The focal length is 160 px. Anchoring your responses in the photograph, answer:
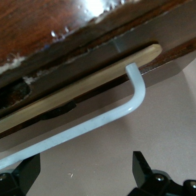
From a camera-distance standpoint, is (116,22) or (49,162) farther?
(49,162)

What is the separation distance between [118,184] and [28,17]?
0.833 ft

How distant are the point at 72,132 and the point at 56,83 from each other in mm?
38

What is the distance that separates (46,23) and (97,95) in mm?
144

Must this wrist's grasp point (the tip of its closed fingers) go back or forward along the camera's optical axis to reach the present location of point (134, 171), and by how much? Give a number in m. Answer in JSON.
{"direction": "back", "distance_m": 0.020}

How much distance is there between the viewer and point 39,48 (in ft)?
0.207

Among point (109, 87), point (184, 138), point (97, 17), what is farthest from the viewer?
point (184, 138)

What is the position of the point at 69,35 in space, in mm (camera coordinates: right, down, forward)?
(-11, -25, 62)

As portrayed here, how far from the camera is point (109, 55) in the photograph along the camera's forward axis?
3.74 inches

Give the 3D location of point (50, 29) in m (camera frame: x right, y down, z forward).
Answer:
(-0.019, -0.028, 0.063)

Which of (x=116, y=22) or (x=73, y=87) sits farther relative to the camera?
(x=73, y=87)

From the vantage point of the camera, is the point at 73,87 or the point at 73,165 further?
the point at 73,165

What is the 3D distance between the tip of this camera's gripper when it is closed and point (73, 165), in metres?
0.114

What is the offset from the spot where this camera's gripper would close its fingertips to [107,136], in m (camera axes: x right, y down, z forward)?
(0.028, 0.000, 0.096)

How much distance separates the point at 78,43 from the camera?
7.0 cm

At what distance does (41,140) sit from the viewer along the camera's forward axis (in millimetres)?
280

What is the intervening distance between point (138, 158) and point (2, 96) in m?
0.112

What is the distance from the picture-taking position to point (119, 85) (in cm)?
18.6

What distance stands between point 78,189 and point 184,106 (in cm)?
21.6

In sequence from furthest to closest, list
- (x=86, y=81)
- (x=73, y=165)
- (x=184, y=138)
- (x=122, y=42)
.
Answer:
(x=73, y=165), (x=184, y=138), (x=86, y=81), (x=122, y=42)

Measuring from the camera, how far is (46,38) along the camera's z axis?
63 mm

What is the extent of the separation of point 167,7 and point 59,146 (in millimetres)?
257

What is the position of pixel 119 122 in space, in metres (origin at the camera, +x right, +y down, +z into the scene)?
(0.036, 0.040, 0.260)

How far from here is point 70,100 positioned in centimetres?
14.9

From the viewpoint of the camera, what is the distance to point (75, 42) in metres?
0.069

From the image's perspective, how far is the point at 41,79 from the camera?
8.6 cm

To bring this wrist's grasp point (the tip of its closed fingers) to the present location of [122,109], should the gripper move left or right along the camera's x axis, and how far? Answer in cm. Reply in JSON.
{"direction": "right", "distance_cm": 3.0}
